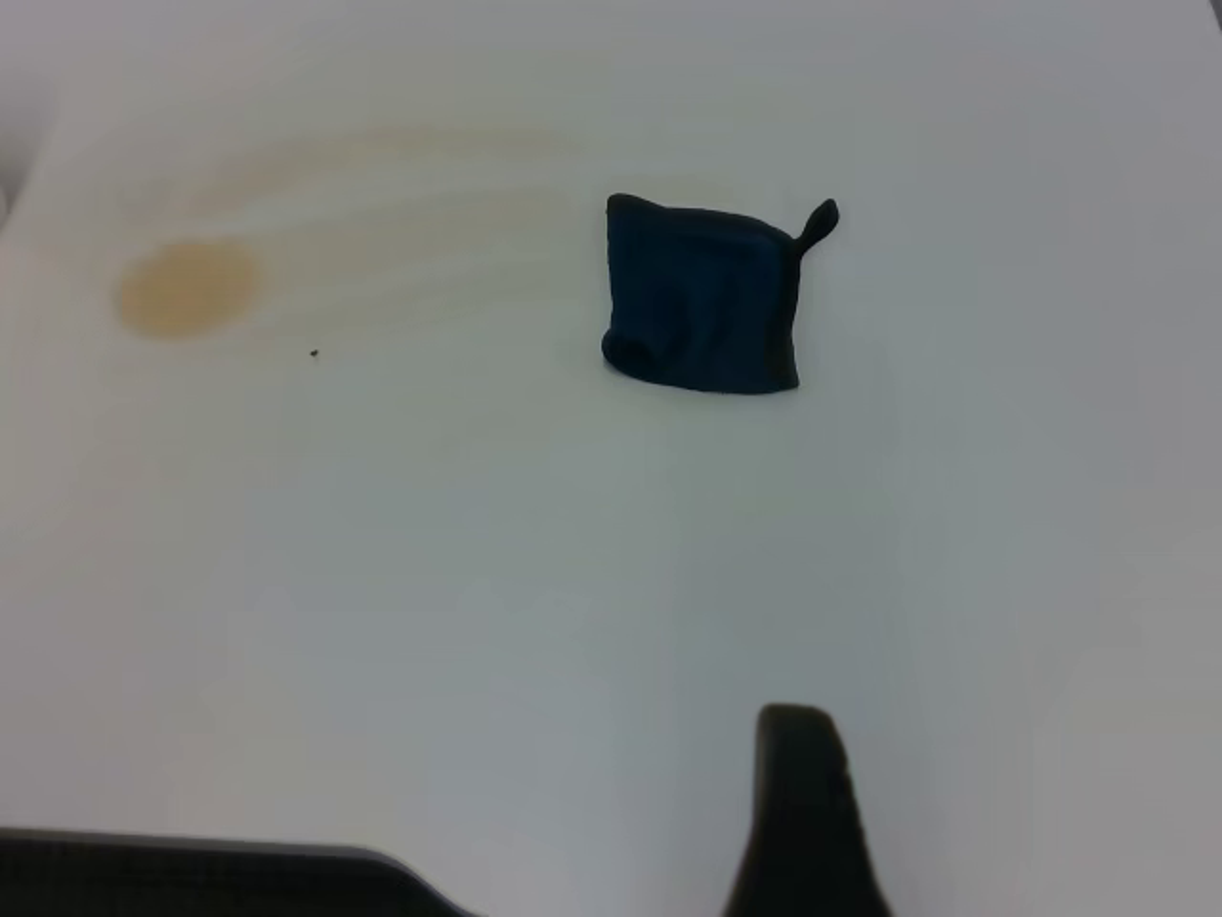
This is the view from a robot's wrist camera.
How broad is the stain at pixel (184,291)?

0.074 meters.

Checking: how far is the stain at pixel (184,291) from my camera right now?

0.615 meters.

